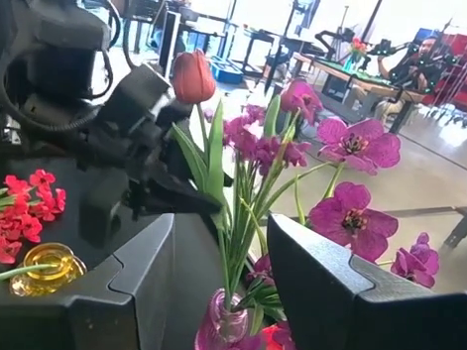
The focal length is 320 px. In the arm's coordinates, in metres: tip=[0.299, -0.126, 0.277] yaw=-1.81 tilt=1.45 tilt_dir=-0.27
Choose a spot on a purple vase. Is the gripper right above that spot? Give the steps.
Purple vase: pixel (223, 328)
Where the gripper would land: below the picture
Gap right in the picture ~ 0.070 m
Gap up in the picture ~ 0.139 m
Picture right, in the arm's axes = (cos(yaw), sin(yaw)) = (cos(-1.81), sin(-1.81)) = (-0.237, -0.972)
Picture up, in the arm's axes = (-sin(yaw), cos(yaw)) = (0.972, -0.237)
Move = gap right * picture right + gap up * picture up = 0.070 * (-0.237, -0.972) + 0.139 * (0.972, -0.237) = (0.119, -0.101) m
Target = tip + move = (0.299, -0.126) + (0.119, -0.101) = (0.418, -0.227) m
Distance to move = sqrt(0.119**2 + (-0.101)**2) = 0.156 m
Lined up (within 0.02 m)? 0.156 >= 0.02, so no
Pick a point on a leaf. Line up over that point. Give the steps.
Leaf: pixel (194, 160)
Where the gripper would land: below the picture
Gap right in the picture ~ 0.000 m
Gap up in the picture ~ 0.178 m
Picture right, in the arm's axes = (cos(yaw), sin(yaw)) = (cos(-1.81), sin(-1.81)) = (-0.237, -0.972)
Picture up, in the arm's axes = (-sin(yaw), cos(yaw)) = (0.972, -0.237)
Move = gap right * picture right + gap up * picture up = 0.000 * (-0.237, -0.972) + 0.178 * (0.972, -0.237) = (0.173, -0.042) m
Target = tip + move = (0.299, -0.126) + (0.173, -0.042) = (0.472, -0.168) m
Distance to move = sqrt(0.173**2 + (-0.042)**2) = 0.178 m
Lined up already (within 0.02 m)? 0.178 >= 0.02, so no
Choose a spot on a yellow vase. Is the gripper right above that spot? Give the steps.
Yellow vase: pixel (38, 283)
Where the gripper would land: below the picture
Gap right in the picture ~ -0.120 m
Gap up in the picture ~ 0.133 m
Picture right, in the arm's axes = (cos(yaw), sin(yaw)) = (cos(-1.81), sin(-1.81)) = (-0.237, -0.972)
Picture up, in the arm's axes = (-sin(yaw), cos(yaw)) = (0.972, -0.237)
Move = gap right * picture right + gap up * picture up = -0.120 * (-0.237, -0.972) + 0.133 * (0.972, -0.237) = (0.158, 0.085) m
Target = tip + move = (0.299, -0.126) + (0.158, 0.085) = (0.457, -0.041) m
Distance to move = sqrt(0.158**2 + 0.085**2) = 0.179 m
Lined up (within 0.02 m)? 0.179 >= 0.02, so no
